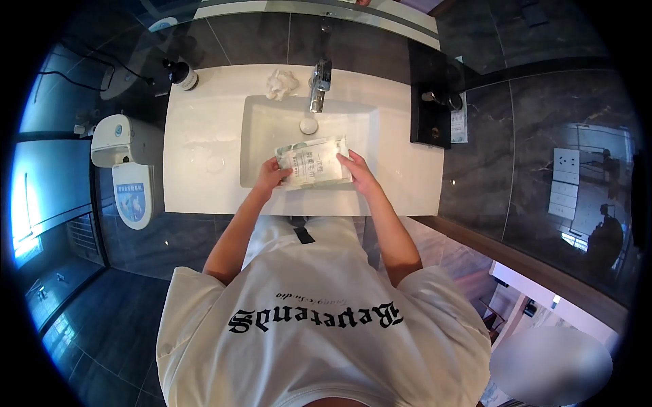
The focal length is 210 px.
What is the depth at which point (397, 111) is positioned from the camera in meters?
0.706

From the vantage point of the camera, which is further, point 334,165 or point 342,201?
point 342,201

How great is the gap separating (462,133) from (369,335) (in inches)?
30.70

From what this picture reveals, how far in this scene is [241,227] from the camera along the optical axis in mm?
463

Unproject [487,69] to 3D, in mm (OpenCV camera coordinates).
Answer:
(579, -491, 478)

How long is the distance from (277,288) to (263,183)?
0.291 meters

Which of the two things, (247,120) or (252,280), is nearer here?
(252,280)

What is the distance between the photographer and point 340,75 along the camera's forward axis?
65.1 centimetres

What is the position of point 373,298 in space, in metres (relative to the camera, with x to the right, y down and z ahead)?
(0.068, 0.151, 0.299)

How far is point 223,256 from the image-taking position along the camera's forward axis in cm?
41.4

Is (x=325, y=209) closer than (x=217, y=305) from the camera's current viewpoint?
No

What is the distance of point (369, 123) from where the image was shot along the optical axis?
0.756 m

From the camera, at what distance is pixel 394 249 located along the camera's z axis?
1.531ft

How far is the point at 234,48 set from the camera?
446 mm

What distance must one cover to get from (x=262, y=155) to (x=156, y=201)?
3.041 ft

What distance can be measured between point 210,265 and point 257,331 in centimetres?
23.8

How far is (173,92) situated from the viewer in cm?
51.9

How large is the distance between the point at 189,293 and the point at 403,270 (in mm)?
445

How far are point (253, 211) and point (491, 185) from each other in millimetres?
739

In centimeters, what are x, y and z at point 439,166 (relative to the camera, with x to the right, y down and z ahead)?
(46.2, -15.4, 79.0)

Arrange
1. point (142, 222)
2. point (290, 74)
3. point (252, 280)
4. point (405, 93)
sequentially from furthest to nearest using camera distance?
point (142, 222) → point (405, 93) → point (290, 74) → point (252, 280)

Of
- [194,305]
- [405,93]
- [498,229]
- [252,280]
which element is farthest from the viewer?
[405,93]

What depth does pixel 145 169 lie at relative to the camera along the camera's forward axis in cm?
85.9
